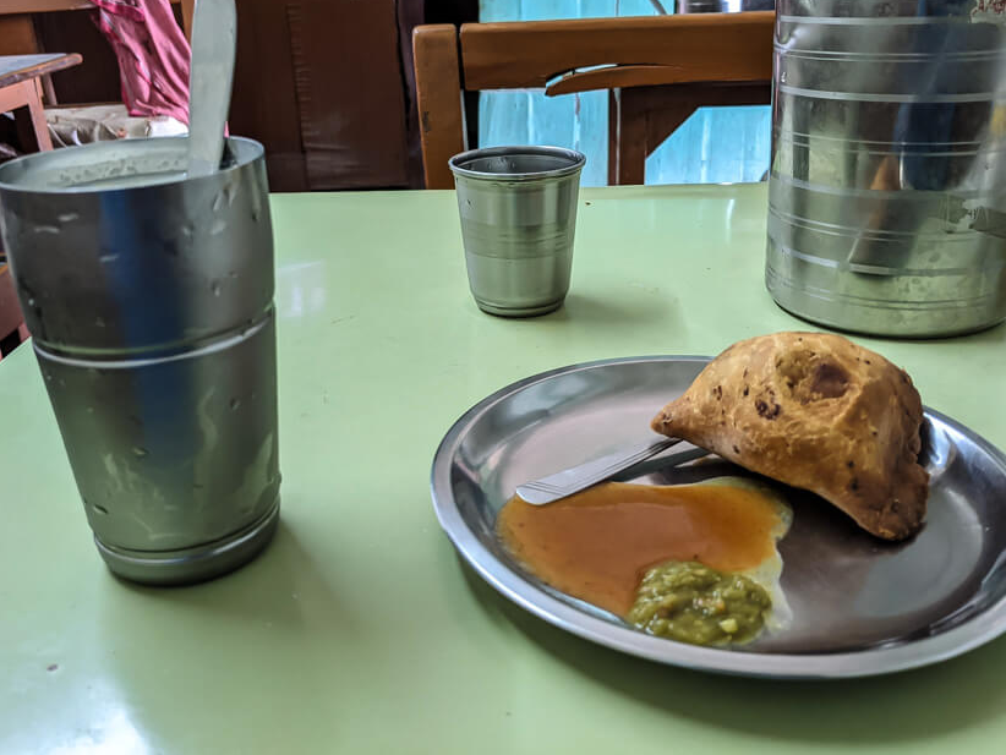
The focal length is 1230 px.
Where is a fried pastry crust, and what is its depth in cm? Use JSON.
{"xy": [813, 425], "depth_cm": 46.1}
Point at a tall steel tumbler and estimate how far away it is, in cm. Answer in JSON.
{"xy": [156, 346], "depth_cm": 42.7}
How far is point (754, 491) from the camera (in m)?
0.472
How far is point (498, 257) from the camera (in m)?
0.578
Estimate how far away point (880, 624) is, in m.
0.434
